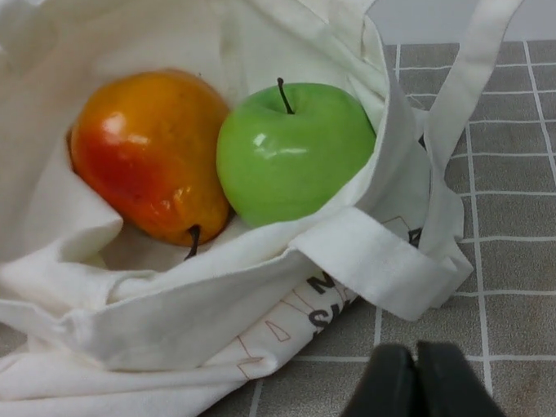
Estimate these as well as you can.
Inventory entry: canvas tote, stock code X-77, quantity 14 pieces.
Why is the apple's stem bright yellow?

It isn't; the stem is dark.

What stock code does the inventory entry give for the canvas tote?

The stock code for the canvas tote is X-77.

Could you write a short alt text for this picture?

Two pieces of fruit sit in an open white cloth bag on a grey checked surface.

What distance separates the point at (452, 247) from the camera? Tell me briefly.

That's 36.0 cm.

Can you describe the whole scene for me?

A white fabric bag lies open with a shiny green apple and an orange-red, pear-like fruit inside. It rests on a grey surface with a grid of pale lines, and its strap loops over to the right. Something dark and blurry, probably part of the gripper, shows at the bottom edge.

So how far away from us is the bag at pixel (123, 323) in this picture? Tell me briefly.

Its depth is about 28.1 cm.

Compare the depth of the point at (507, 67) and the point at (535, 242); which is closer to the camera? Tell me briefly.

The point at (535, 242), it seems.

